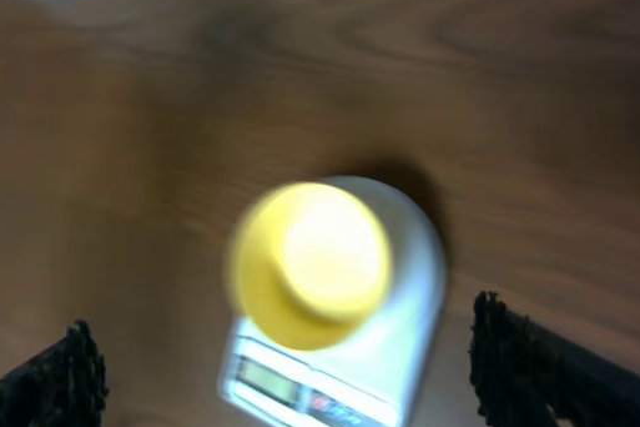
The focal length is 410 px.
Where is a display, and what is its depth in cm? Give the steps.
Position in the image: (257, 376)
Opposite edges: (240, 368), (296, 395)
Apparent span = sqrt((296 - 240)^2 + (395 - 368)^2) = 62 px
Physical span: about 5.6 cm
Distance = focal length * physical span / apparent span = 410 * 5.6 / 62 = 37.0 cm
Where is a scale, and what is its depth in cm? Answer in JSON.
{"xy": [341, 388], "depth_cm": 31.4}
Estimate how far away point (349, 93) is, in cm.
39.6
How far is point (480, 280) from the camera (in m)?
0.304
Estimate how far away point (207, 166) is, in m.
0.460
